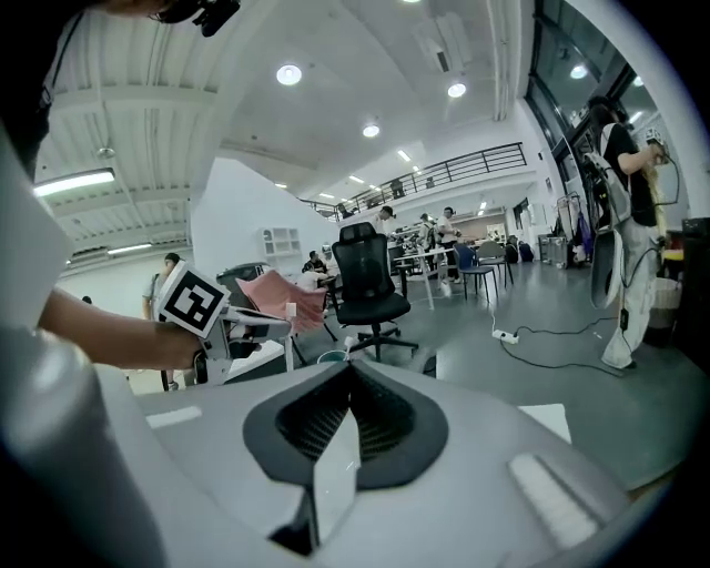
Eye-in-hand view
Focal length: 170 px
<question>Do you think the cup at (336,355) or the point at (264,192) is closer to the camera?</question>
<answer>That's the cup at (336,355).</answer>
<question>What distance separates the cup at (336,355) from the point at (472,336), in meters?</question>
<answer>It's about 1.417 meters.</answer>
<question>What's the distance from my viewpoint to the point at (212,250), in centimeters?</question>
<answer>About 209.6 centimeters.</answer>
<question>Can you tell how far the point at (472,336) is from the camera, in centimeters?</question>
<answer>Roughly 125.9 centimeters.</answer>
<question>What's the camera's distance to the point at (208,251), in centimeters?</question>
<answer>Around 203.5 centimeters.</answer>
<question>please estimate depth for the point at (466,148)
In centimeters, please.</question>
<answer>395.1 centimeters.</answer>
